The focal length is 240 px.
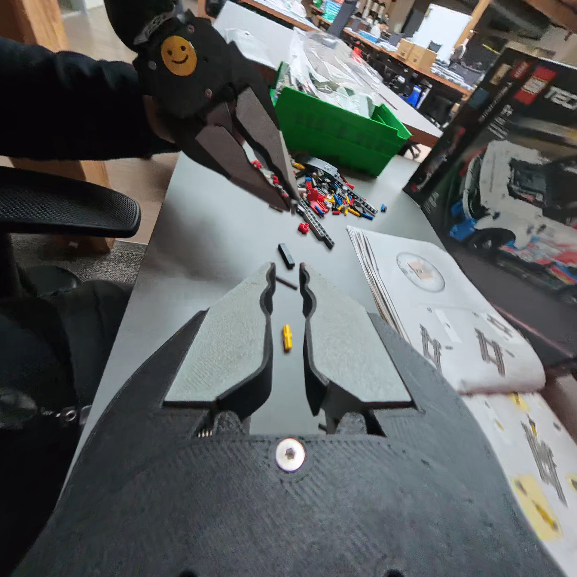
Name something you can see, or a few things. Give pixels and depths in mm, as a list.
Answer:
- thin black axle (285,283): 286 mm
- green bin (337,130): 496 mm
- short black brick (286,256): 306 mm
- long black beam (315,223): 372 mm
- yellow connector (287,337): 236 mm
- chair armrest (62,206): 265 mm

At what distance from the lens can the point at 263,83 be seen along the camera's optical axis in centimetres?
20.6

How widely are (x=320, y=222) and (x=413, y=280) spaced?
169mm

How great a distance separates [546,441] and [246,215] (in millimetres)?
438

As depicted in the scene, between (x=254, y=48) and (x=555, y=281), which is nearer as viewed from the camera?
(x=555, y=281)

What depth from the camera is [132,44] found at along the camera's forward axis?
0.179 m

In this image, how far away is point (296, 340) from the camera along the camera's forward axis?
0.809 ft

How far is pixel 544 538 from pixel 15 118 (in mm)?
620

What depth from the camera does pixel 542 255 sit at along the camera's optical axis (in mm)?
324

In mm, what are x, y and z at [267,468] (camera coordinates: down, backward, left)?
(36, -48, 4)

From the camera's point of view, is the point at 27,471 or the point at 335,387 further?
the point at 27,471

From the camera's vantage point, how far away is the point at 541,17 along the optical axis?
16.001 feet

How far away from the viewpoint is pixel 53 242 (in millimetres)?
968

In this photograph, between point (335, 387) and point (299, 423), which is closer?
point (335, 387)

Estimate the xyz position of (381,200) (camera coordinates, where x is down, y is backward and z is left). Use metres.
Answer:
(-0.186, -0.512, -0.196)

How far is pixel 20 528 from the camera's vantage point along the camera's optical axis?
17.1 cm

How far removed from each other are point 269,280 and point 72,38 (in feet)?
12.349

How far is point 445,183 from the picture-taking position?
0.495 metres
